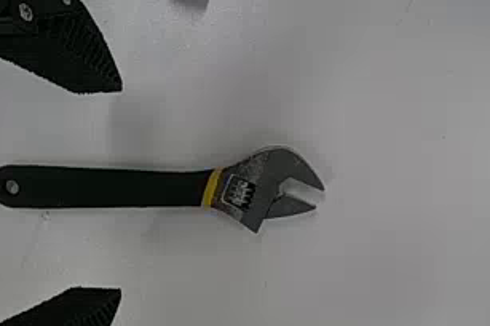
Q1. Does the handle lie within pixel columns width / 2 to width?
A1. no

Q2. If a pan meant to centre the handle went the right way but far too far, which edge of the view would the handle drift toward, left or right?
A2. right

